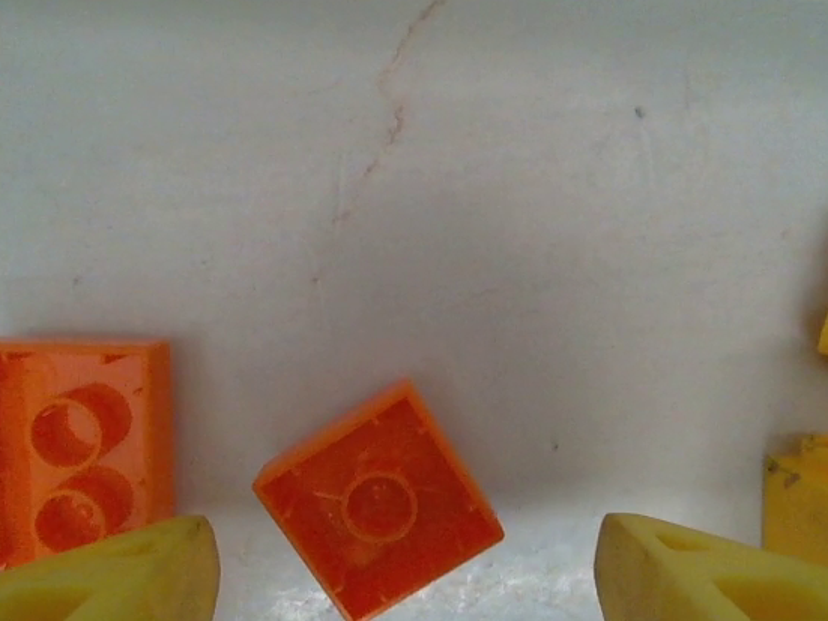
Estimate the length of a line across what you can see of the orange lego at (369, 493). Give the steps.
Actual size ~ 3.2 cm
Edges: (329, 427), (424, 584)
Size in pixels = sqrt((424 - 329)**2 + (584 - 427)**2) = 184 px
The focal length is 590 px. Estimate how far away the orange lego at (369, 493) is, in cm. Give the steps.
Distance from the camera = focal length * actual size / size in pixels = 590 * 3.2 / 184 = 10.3 cm
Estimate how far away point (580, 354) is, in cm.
11.1
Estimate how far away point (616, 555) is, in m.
0.09
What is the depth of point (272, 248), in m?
0.11
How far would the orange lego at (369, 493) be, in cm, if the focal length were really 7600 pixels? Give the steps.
Distance from the camera = focal length * actual size / size in pixels = 7600 * 3.2 / 184 = 132.2 cm
